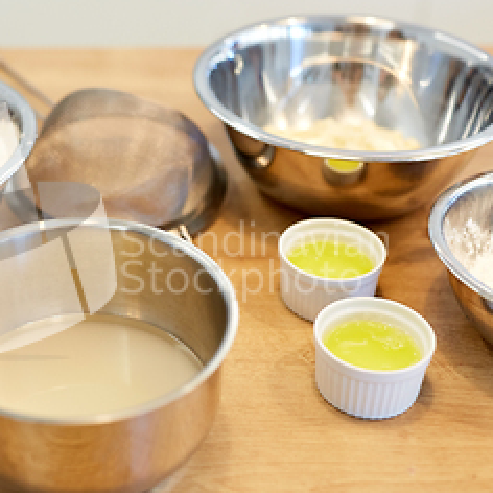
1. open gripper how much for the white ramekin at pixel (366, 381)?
7.0 cm
